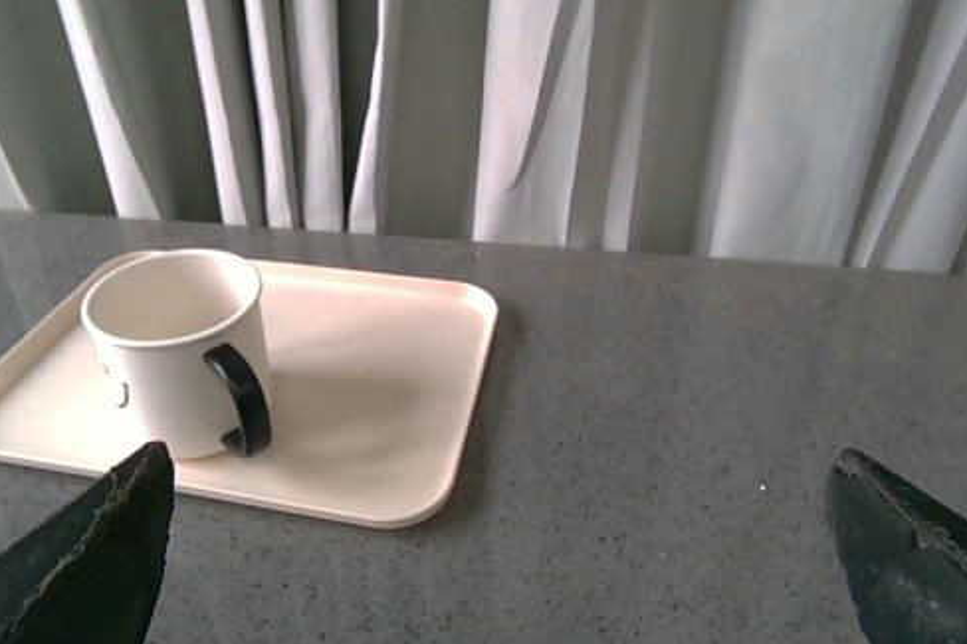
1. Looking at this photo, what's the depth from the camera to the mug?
40.1 cm
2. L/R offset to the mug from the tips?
left by 12.7 cm
